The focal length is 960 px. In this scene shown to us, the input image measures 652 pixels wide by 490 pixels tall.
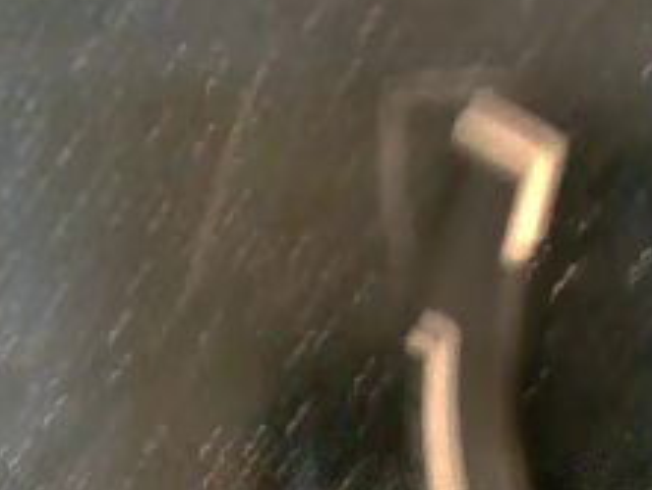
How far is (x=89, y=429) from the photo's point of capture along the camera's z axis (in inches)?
5.29

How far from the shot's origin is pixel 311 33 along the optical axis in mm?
124

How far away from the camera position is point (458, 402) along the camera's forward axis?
0.352 ft

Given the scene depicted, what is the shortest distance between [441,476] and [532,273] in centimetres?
2.9

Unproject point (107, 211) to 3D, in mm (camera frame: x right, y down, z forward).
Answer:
(-27, -4, 132)

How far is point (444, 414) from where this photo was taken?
10.8 centimetres

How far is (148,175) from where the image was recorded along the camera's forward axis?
0.130 metres

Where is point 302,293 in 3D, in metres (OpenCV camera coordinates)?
(-0.002, 0.006, 0.127)

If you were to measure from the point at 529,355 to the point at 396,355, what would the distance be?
0.017m

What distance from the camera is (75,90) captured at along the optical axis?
0.132 metres

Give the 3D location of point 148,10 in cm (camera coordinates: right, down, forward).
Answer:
(-2.1, -2.9, 12.9)

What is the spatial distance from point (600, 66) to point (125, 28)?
6.0cm

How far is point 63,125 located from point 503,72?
5.7 centimetres

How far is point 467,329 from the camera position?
10.8 centimetres

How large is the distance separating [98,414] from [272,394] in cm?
2.4

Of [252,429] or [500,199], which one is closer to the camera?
[500,199]

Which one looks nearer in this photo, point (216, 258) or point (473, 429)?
point (473, 429)

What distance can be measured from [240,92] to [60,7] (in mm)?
25

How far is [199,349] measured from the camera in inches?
5.13

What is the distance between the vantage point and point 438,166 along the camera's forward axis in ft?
0.399
